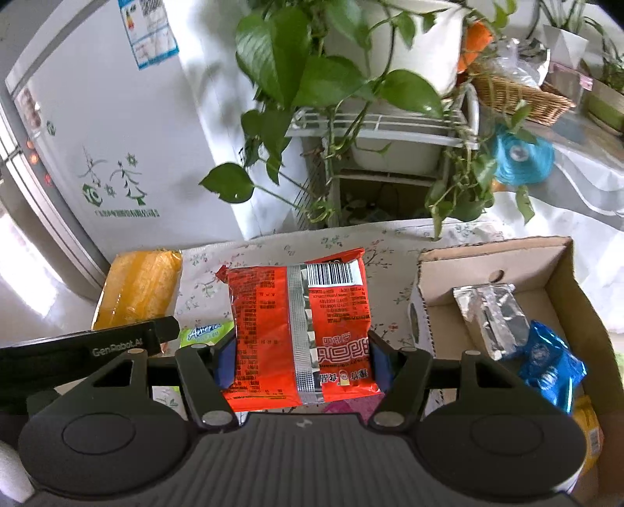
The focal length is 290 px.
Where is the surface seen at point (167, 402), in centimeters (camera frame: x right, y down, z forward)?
(-14.3, 14.3, 25.8)

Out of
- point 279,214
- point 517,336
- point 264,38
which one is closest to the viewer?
point 264,38

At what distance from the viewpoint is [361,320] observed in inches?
4.93

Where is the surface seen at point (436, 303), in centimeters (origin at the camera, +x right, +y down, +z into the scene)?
(13.4, 3.7, 26.9)

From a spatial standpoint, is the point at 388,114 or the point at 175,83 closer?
the point at 175,83

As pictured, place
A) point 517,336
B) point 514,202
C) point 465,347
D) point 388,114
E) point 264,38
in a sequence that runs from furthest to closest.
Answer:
point 514,202, point 388,114, point 465,347, point 517,336, point 264,38

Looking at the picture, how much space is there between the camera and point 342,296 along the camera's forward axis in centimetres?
13.2

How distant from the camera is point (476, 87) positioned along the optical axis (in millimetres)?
313

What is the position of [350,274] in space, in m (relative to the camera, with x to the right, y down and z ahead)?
(0.023, 0.004, 0.140)

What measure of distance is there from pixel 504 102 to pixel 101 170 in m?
0.624

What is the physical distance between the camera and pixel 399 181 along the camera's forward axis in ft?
1.811

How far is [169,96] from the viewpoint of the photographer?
0.256m

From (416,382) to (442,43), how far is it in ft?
1.083

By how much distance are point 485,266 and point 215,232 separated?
0.355 metres

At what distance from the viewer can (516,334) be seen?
207mm

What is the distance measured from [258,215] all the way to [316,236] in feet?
0.319

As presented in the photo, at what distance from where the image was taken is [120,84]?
248 millimetres

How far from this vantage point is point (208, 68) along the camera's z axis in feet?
0.841

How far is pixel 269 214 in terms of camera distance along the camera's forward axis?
46.4 cm

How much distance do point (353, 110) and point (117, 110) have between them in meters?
0.298

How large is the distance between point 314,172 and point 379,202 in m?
0.262

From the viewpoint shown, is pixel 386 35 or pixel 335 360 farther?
pixel 386 35

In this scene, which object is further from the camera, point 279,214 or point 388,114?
point 279,214
